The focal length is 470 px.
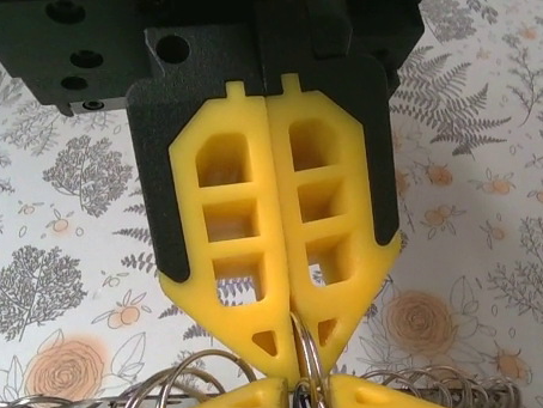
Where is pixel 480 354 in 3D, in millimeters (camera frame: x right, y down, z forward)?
(117, 85, 251)

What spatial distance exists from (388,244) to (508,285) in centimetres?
21.8

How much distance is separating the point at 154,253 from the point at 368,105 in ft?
0.174

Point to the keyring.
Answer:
(174, 394)

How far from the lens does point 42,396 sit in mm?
229

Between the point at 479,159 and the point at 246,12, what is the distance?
292 mm

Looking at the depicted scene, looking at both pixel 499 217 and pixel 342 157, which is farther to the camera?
pixel 499 217

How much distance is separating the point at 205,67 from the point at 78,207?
24.8 cm

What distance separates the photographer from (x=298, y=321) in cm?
9.8

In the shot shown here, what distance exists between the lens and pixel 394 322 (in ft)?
0.865

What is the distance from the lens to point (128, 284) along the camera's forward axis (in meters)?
0.279

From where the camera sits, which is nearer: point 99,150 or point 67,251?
point 67,251

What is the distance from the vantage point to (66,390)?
242 millimetres

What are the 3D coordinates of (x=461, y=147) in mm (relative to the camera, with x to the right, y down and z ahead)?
(144, -43, 348)

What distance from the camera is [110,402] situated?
0.225m

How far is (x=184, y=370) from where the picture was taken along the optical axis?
23.7cm

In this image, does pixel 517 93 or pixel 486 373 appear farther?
pixel 517 93

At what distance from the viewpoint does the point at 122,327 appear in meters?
0.263
